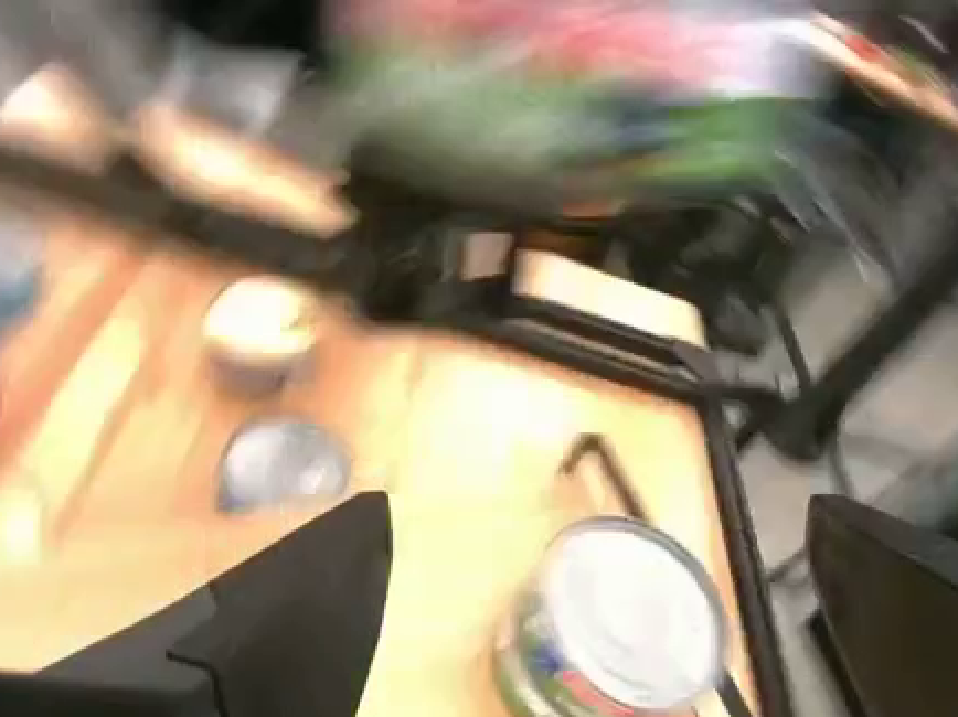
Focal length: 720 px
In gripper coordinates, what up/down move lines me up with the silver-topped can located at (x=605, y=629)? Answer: 12.2 centimeters down
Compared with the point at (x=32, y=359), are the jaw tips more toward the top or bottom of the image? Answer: Bottom
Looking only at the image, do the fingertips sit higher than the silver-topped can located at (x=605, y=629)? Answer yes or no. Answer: Yes
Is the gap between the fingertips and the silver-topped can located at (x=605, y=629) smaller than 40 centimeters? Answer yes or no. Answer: Yes
